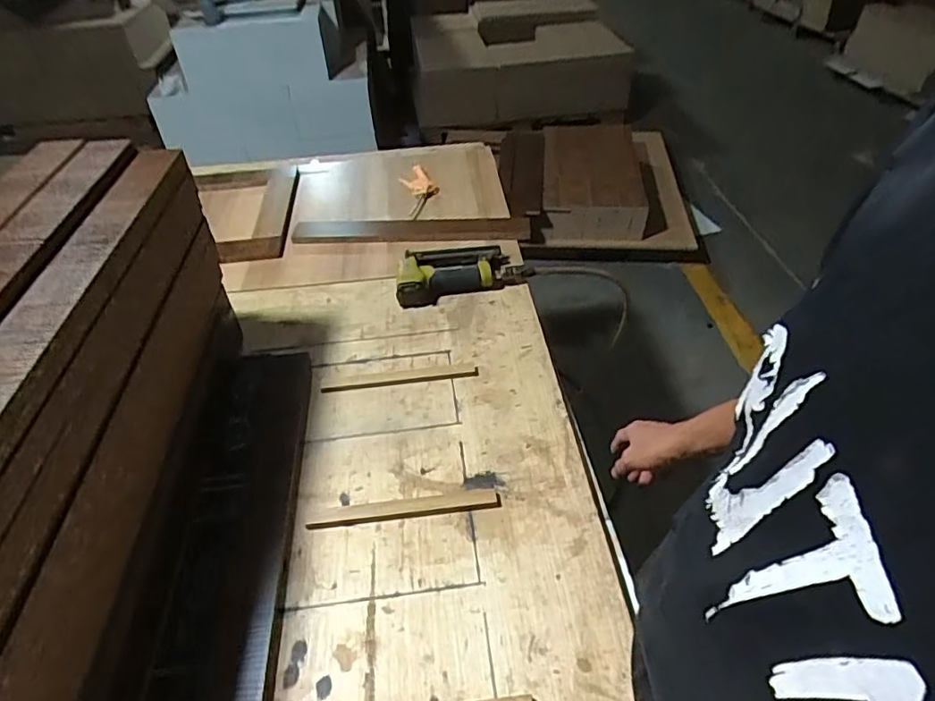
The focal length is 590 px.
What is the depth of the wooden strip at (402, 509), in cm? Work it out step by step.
Endpoints: (305, 520), (499, 496)
Actual span ≈ 24.0 cm
Apparent span = √((499 - 305)² + (520 - 496)²) = 195 px
Depth = focal length · actual span / apparent span = 590 · 24.0 / 195 = 72.6 cm
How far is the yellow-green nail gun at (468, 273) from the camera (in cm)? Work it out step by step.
Endpoints: (396, 280), (524, 271)
Actual span ≈ 24.4 cm
Apparent span = √((524 - 396)² + (280 - 271)²) = 128 px
Depth = focal length · actual span / apparent span = 590 · 24.4 / 128 = 112.5 cm
